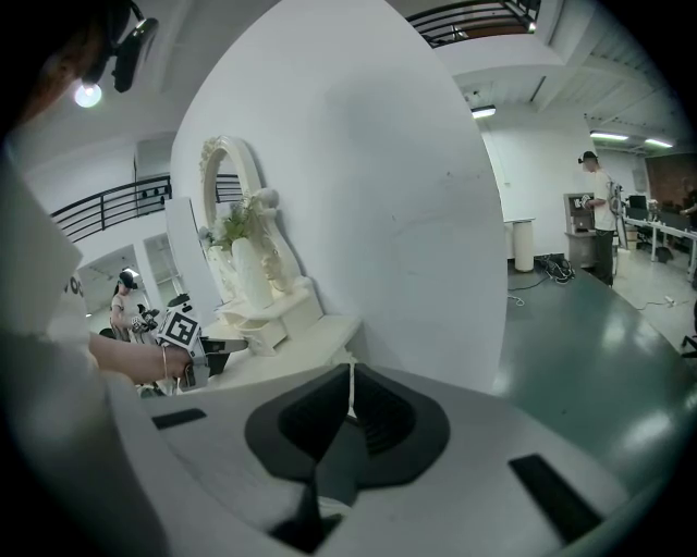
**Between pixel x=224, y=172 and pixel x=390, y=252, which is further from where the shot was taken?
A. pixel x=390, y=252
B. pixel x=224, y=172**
B. pixel x=224, y=172

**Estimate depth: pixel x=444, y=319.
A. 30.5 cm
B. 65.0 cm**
A. 30.5 cm

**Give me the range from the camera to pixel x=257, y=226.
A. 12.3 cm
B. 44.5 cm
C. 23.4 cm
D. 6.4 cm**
B. 44.5 cm

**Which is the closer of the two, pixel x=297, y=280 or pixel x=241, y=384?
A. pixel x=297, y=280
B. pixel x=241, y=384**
B. pixel x=241, y=384

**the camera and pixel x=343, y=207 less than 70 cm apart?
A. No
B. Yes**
B. Yes

